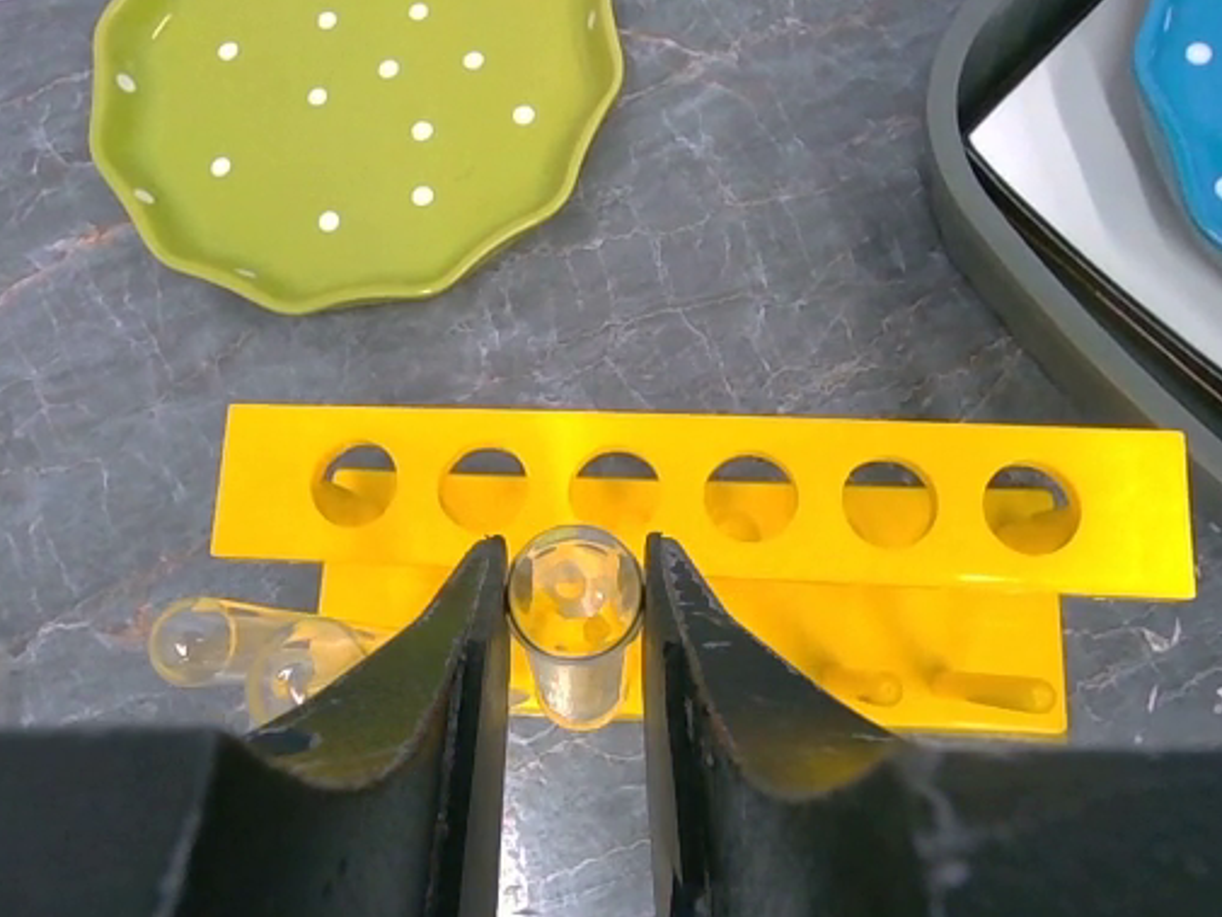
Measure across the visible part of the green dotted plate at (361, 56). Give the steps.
Real size: about 19.1 cm
Edge pixels: (95, 87), (618, 87)
Size in the image = 618 - 95 = 523 px
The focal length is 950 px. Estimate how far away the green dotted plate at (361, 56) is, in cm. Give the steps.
Depth = focal length * real size / size in the image = 950 * 19.1 / 523 = 34.7 cm
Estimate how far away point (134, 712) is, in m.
0.313
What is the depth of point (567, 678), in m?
0.142
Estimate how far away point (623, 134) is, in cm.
34.8
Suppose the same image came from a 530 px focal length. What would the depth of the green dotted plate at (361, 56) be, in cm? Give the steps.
Depth = focal length * real size / size in the image = 530 * 19.1 / 523 = 19.4 cm
